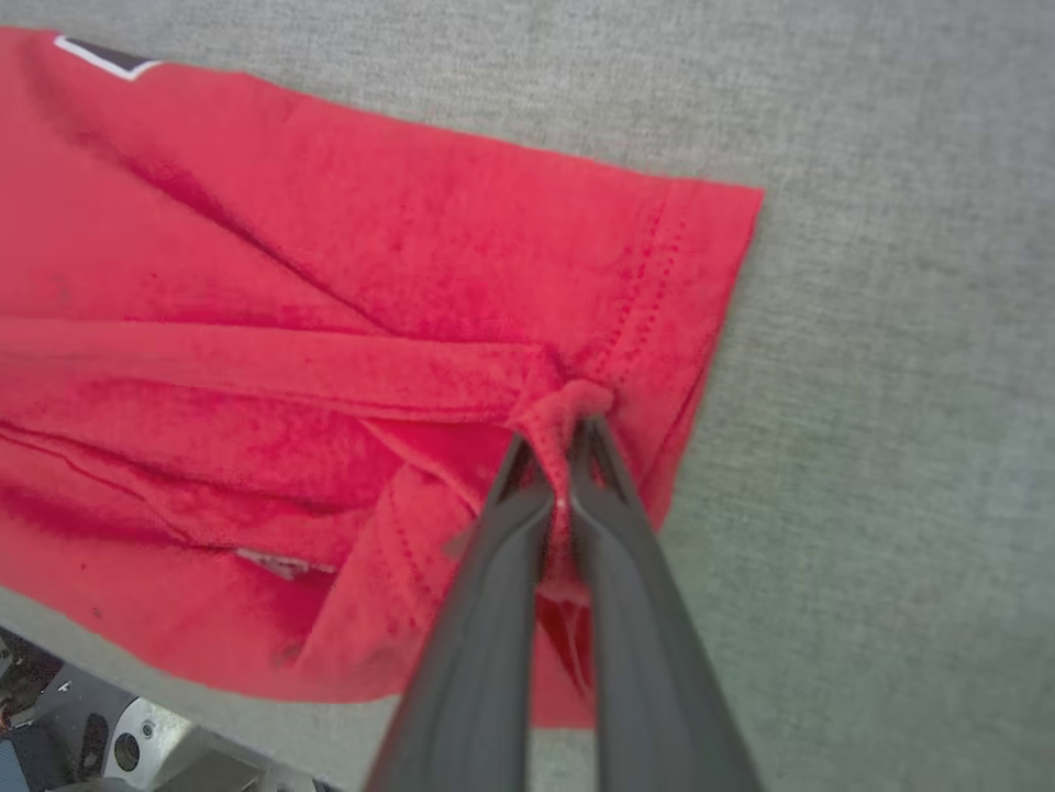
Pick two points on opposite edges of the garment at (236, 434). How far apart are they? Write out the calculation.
Actual span ≈ 14.6 cm
Edges: (182, 675), (312, 98)
Span in the image = sqrt((312 - 182)^2 + (675 - 98)^2) = 591 px
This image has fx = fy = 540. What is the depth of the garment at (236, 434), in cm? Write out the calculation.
Distance = focal length * actual span / span in the image = 540 * 14.6 / 591 = 13.3 cm
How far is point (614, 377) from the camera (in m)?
0.113
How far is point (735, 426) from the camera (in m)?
0.112
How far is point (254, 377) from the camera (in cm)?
12.2
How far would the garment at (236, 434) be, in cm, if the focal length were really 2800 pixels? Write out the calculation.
Distance = focal length * actual span / span in the image = 2800 * 14.6 / 591 = 69.2 cm
